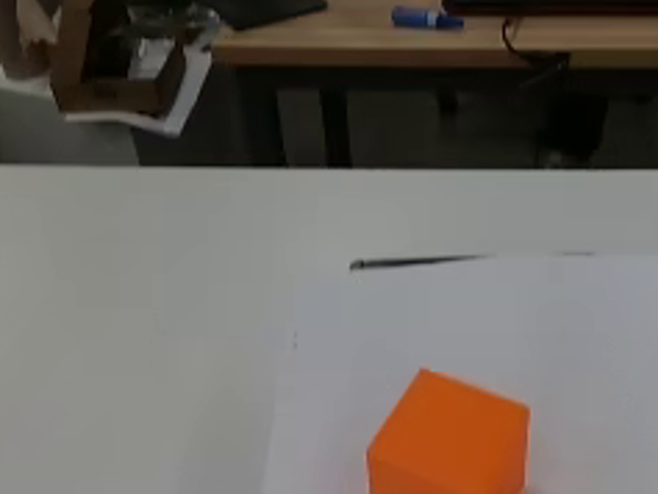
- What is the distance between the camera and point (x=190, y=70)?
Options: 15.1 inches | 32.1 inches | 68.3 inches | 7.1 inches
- 68.3 inches
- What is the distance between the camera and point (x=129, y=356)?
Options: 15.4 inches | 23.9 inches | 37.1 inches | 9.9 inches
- 23.9 inches
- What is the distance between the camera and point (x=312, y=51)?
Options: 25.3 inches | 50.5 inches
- 50.5 inches
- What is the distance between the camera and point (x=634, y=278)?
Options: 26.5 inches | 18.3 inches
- 18.3 inches
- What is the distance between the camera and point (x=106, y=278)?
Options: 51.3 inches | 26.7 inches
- 26.7 inches
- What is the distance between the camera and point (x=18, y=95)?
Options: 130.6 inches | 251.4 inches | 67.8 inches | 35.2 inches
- 67.8 inches
